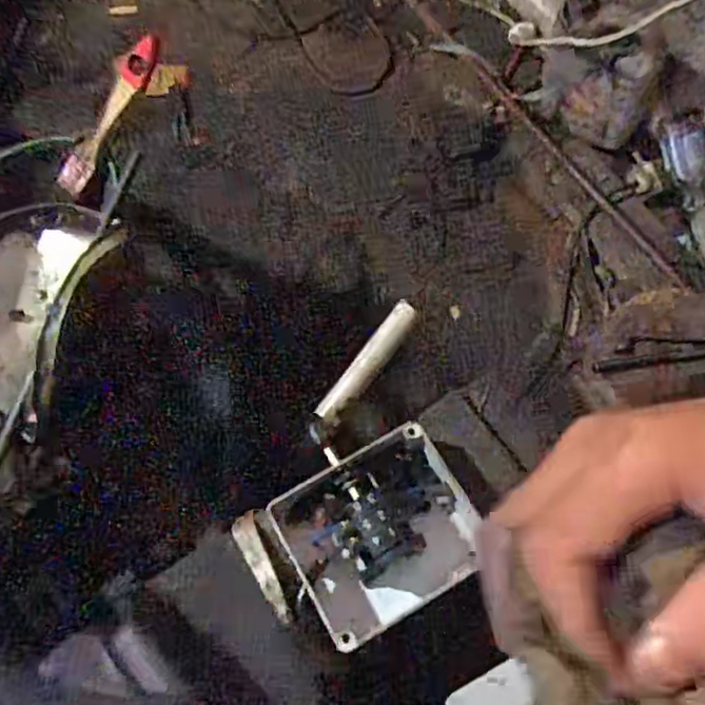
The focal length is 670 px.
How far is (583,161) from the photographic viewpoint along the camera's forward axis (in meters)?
1.19

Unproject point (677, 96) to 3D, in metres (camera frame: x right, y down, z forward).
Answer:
(0.528, -0.417, 1.095)

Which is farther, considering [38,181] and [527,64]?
[527,64]

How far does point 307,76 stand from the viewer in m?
1.29

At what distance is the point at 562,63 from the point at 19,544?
3.512 feet

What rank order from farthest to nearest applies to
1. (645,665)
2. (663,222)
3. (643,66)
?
(663,222) > (643,66) > (645,665)

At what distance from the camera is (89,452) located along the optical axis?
0.46 metres

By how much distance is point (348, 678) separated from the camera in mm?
414

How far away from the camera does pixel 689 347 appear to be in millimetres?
1008

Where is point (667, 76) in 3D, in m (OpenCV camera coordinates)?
(0.501, -0.440, 1.069)

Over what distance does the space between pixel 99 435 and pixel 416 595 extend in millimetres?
252

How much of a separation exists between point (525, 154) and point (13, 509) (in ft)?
3.46

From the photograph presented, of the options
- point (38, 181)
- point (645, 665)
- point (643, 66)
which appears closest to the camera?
point (645, 665)

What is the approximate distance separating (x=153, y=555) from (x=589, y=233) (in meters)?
1.02

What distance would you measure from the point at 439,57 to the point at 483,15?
114 mm

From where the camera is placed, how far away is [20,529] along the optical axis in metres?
0.42

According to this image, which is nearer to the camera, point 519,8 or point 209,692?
point 209,692

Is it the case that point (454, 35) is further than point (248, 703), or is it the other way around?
point (454, 35)

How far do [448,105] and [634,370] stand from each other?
61.9cm

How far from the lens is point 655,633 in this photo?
0.19m

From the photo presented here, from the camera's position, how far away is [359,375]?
498mm

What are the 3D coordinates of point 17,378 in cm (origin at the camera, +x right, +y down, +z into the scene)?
(-22.1, 1.7, 43.4)

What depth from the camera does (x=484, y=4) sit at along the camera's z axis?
1.29 metres
